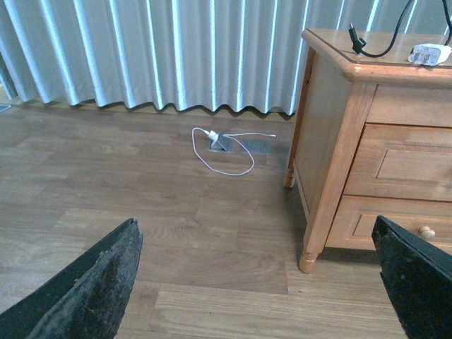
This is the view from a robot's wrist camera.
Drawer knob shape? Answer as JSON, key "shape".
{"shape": "round"}
how much further forward from fingertips to the charger at (429, 54)
(Unit: centimeters) A rough figure will do.
34
Relative to the gripper, how far over to the left or right is the charger at (429, 54)? (Unit: centimeters) A rough figure will do.
right by 27
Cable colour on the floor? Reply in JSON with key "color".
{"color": "white"}
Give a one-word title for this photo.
Room
